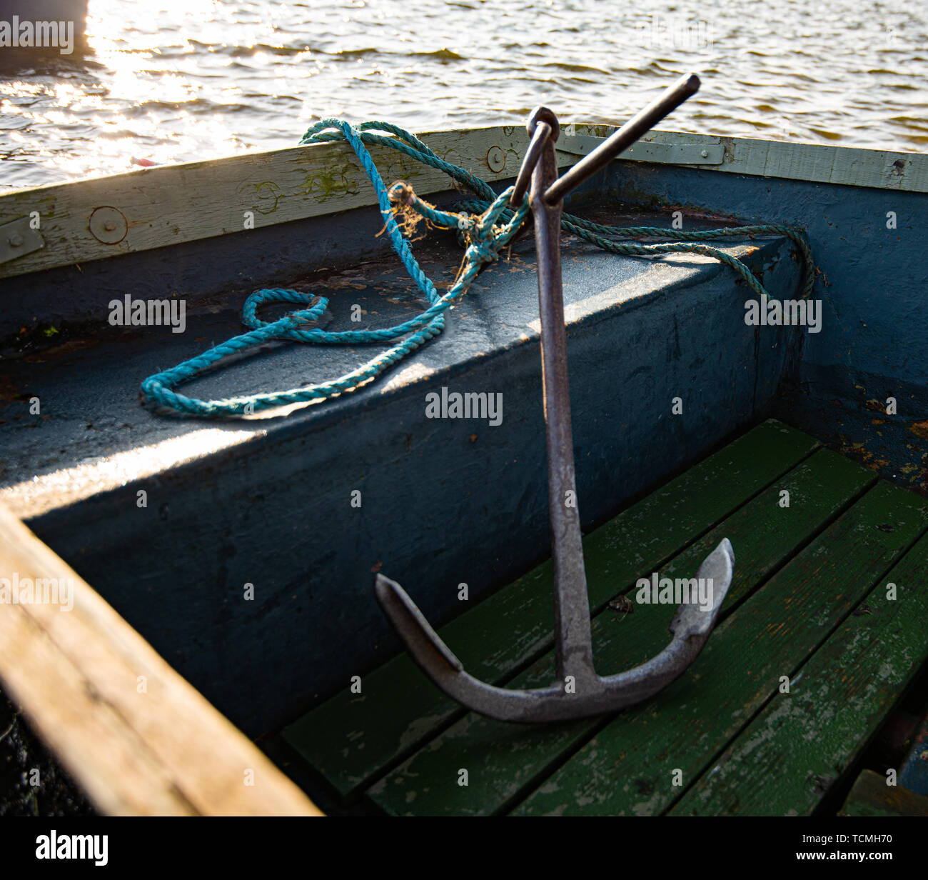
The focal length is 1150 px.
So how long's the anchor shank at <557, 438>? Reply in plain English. It's 0.61 metres long.
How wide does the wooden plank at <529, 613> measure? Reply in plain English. Just about 0.09 metres.
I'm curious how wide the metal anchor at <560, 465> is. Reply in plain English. The metal anchor at <560, 465>: about 0.38 metres.
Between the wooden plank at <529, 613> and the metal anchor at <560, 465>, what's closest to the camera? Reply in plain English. It's the metal anchor.
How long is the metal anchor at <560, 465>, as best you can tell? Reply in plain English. I'd guess 0.65 metres.
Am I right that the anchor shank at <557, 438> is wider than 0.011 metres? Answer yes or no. Yes
